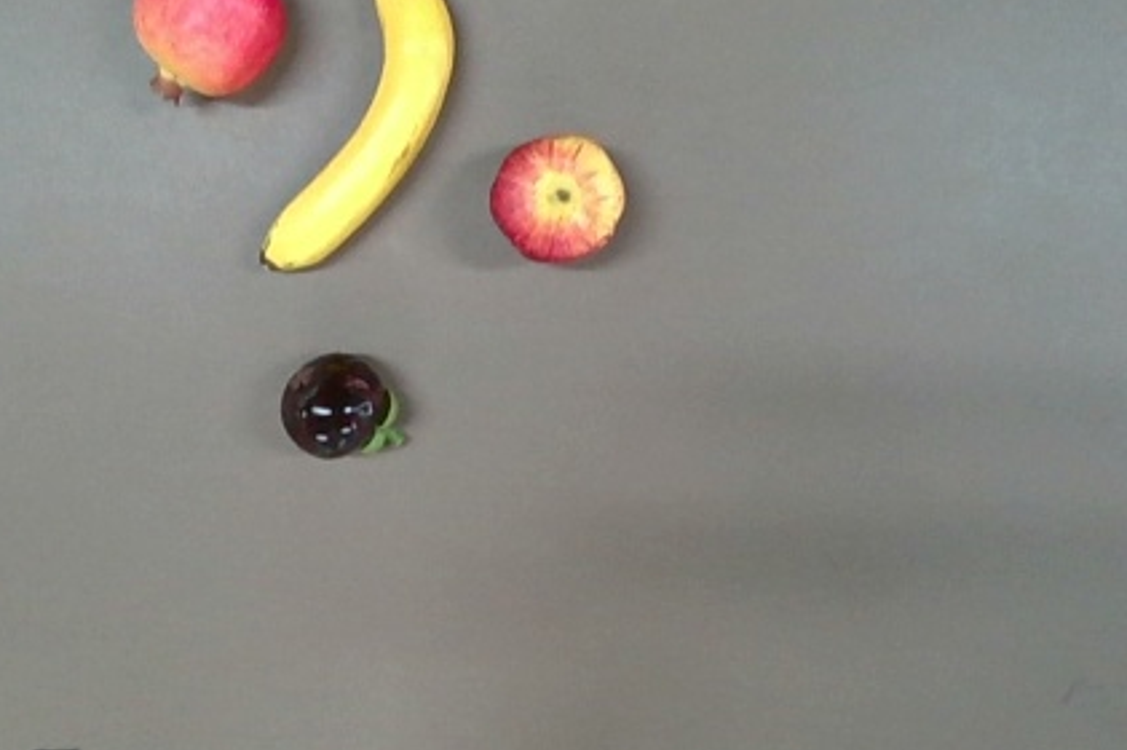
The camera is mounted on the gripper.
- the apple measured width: 3 inches
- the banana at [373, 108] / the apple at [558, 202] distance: 5 inches
